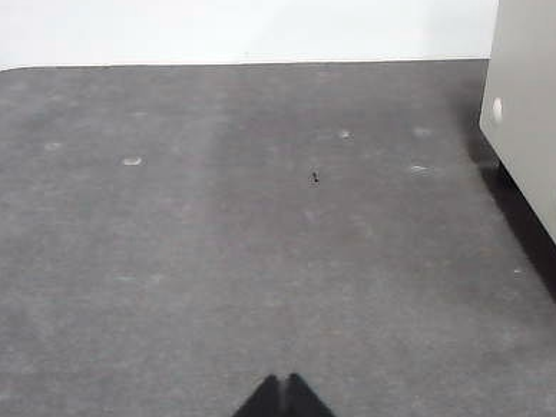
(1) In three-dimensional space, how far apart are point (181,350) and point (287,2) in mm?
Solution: 472 millimetres.
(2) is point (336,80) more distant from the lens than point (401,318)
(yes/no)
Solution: Yes.
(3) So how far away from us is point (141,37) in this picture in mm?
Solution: 702 millimetres.
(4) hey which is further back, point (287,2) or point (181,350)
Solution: Point (287,2).
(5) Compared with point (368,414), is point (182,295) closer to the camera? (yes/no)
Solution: No.
